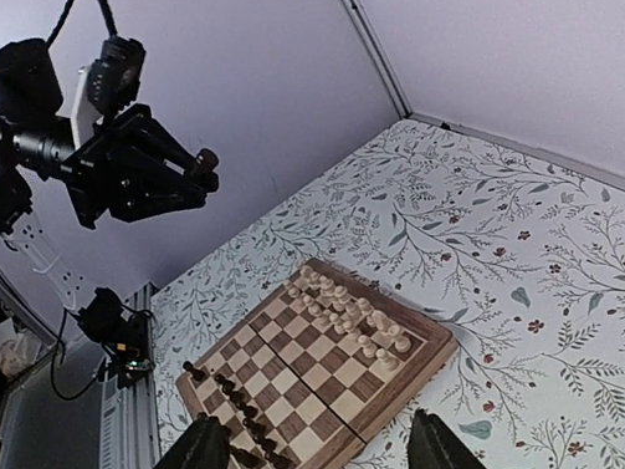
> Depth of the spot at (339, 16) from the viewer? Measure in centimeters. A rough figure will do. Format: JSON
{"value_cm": 86}
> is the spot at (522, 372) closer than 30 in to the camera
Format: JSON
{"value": true}
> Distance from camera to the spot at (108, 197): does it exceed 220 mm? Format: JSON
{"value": true}
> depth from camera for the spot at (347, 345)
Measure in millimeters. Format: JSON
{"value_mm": 482}
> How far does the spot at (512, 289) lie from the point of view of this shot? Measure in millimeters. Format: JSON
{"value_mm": 447}
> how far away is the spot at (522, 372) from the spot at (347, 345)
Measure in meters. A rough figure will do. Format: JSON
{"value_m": 0.20}
